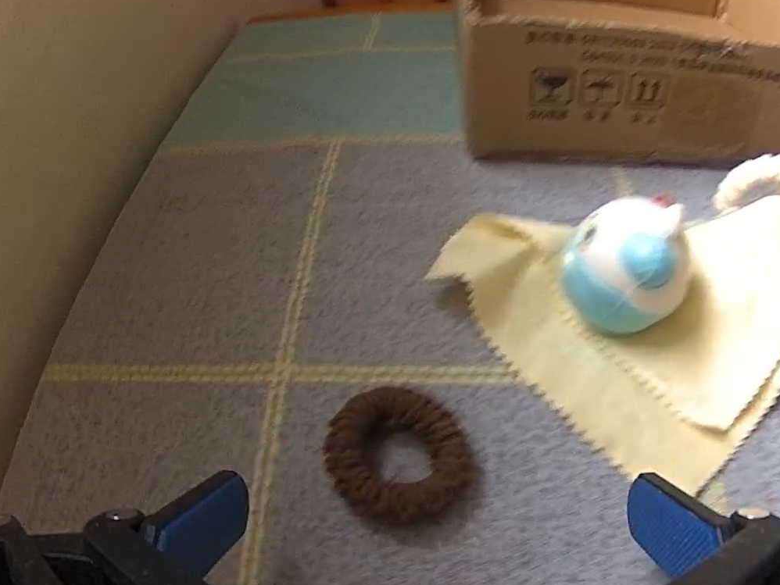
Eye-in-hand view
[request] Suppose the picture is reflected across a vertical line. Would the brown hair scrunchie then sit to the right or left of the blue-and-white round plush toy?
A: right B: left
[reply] A: right
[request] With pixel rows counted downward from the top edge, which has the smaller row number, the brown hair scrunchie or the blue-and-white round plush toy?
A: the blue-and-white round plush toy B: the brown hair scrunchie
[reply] A: the blue-and-white round plush toy
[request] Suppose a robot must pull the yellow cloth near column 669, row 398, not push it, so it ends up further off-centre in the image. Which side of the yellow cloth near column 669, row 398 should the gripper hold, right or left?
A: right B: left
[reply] A: right
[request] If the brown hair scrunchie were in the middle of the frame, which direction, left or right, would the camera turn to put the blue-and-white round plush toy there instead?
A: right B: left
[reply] A: right
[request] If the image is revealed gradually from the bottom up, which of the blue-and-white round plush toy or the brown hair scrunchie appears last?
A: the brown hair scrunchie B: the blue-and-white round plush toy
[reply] B: the blue-and-white round plush toy
